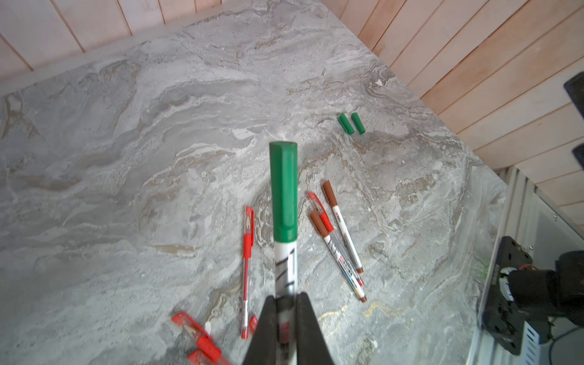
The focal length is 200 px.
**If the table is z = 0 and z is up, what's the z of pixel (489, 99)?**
Approximately 5.9 cm

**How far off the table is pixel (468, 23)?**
Approximately 12.0 cm

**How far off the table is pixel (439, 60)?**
Approximately 4.7 cm

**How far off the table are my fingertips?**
Approximately 18.4 cm

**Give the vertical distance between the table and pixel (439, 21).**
Approximately 9.3 cm

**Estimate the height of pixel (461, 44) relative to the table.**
Approximately 9.2 cm

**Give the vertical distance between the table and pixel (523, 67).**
Approximately 12.8 cm

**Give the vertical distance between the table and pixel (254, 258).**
Approximately 0.0 cm

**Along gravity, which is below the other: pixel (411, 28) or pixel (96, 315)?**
Pixel (96, 315)

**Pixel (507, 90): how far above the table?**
Approximately 9.0 cm

